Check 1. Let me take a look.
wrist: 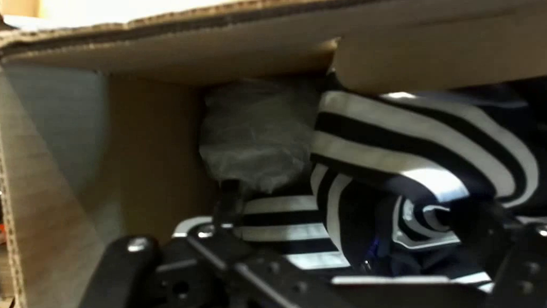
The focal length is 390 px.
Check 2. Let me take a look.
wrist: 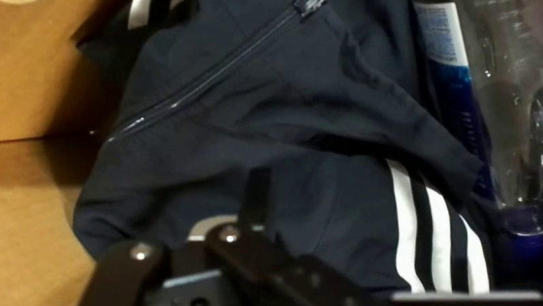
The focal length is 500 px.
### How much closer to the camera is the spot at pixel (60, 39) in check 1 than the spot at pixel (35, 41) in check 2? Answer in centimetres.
16

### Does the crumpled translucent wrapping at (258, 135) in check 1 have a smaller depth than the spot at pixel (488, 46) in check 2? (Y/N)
N

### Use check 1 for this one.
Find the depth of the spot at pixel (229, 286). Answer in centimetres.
10

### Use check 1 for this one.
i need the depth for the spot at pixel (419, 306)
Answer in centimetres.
9

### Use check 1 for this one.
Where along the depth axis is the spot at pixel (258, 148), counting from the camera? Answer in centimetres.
26

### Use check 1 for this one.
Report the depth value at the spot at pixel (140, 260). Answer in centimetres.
10

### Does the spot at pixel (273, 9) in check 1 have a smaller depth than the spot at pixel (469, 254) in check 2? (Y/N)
Y

